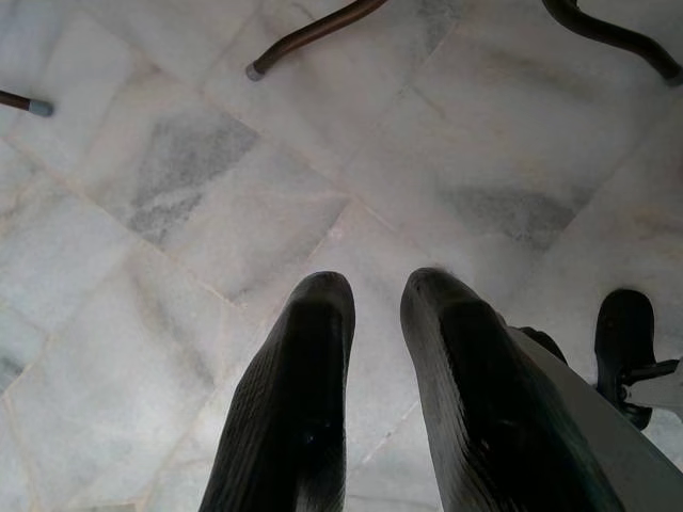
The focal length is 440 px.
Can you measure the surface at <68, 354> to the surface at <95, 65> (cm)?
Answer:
About 53.0 cm apart.
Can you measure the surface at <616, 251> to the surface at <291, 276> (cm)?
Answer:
About 49.9 cm apart.
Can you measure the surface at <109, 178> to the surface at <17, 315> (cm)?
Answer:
About 29.5 cm apart.
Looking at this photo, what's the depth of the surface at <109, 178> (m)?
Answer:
0.762 m.
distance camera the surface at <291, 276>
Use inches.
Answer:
That's 27.8 in.
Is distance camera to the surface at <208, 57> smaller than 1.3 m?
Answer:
Yes.
